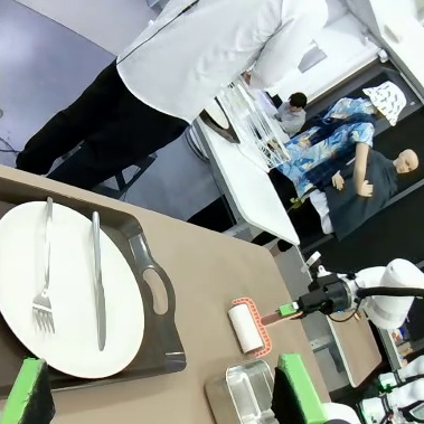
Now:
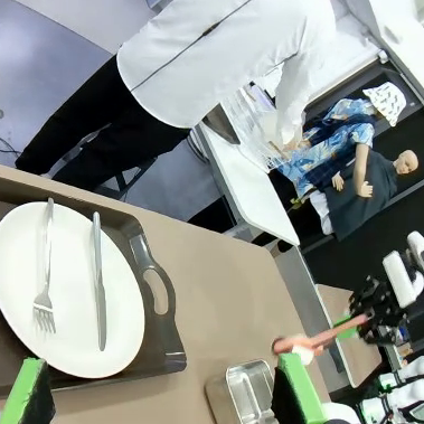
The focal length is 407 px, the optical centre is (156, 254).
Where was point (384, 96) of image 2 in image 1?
[384, 95]
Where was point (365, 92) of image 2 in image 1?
[365, 91]
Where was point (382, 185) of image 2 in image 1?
[382, 184]
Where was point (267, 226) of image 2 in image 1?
[267, 225]
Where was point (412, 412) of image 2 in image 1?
[412, 411]
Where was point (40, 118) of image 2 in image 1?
[41, 118]
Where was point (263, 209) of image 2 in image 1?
[263, 208]
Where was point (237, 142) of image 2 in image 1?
[237, 141]
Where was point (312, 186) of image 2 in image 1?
[312, 185]
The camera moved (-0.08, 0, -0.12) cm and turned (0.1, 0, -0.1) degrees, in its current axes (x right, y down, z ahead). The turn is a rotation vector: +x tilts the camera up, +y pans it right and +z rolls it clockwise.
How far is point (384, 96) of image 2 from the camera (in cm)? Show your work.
Match in image 1: (384, 95)
Lens distortion: too large to triangulate
Depth: about 179.5 cm
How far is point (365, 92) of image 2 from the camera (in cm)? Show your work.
Match in image 1: (365, 91)
Lens distortion: too large to triangulate
Depth: about 185.6 cm
